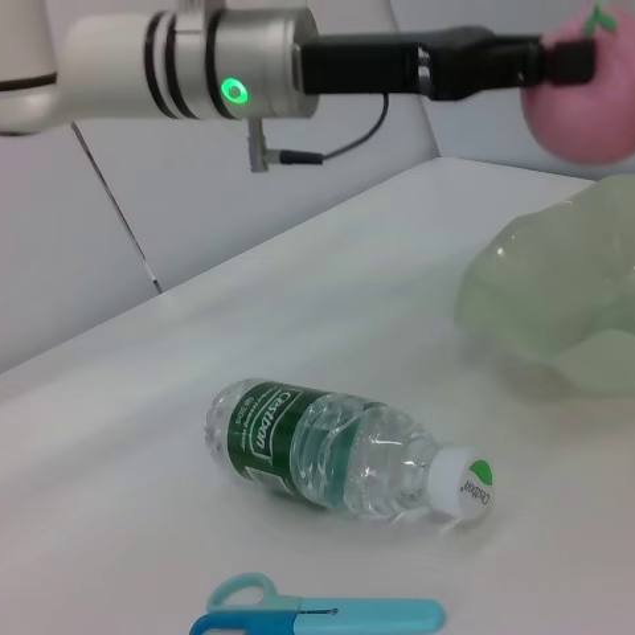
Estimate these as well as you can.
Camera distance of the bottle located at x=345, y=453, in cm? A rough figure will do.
40 cm
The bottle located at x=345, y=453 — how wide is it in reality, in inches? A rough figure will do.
2 in
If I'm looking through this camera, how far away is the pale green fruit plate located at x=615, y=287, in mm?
523 mm
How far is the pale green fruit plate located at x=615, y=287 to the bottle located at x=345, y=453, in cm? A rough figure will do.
23 cm
